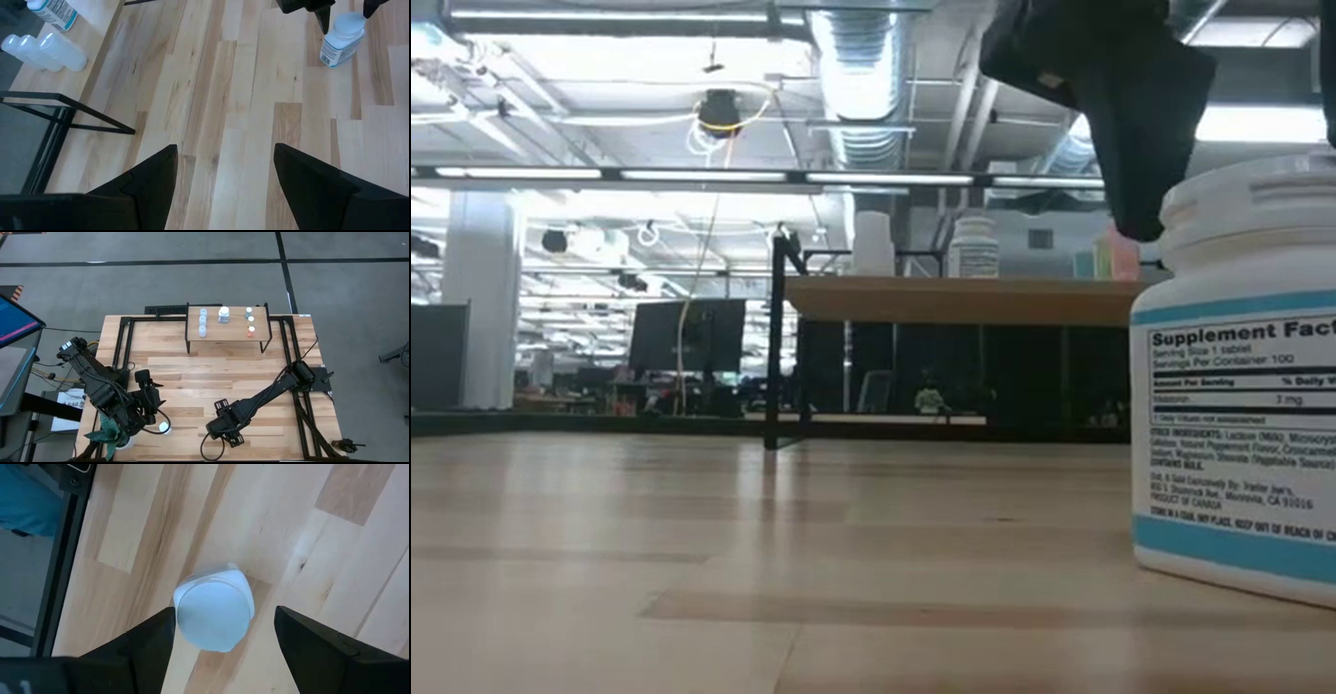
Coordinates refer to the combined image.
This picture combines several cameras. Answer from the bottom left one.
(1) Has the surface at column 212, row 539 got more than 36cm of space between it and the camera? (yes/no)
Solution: no
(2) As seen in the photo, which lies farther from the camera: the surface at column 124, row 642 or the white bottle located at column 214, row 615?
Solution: The white bottle located at column 214, row 615 lies farther out.
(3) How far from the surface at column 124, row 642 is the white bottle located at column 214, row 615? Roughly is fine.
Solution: Approximately 5cm.
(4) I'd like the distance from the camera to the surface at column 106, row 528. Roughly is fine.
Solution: Estimated at 18cm.
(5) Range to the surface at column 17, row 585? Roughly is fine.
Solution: The depth is 92cm.
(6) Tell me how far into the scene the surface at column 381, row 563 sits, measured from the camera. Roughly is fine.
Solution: 18cm, roughly.
